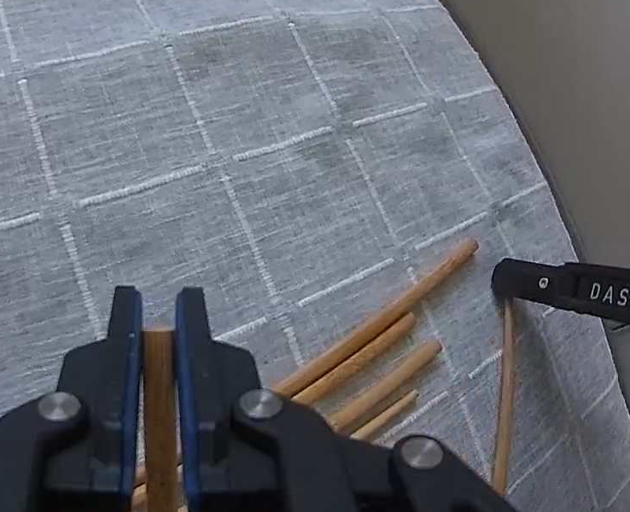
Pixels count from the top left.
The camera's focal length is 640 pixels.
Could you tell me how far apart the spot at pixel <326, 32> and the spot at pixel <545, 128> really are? I'd say 519 millimeters.
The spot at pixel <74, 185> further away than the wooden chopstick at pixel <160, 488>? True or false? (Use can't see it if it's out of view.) True
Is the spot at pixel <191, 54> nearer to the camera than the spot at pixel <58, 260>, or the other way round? The spot at pixel <58, 260>, it seems.
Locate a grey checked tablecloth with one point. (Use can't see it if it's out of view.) <96, 19>
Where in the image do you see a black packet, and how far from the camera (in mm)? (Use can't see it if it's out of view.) can't see it
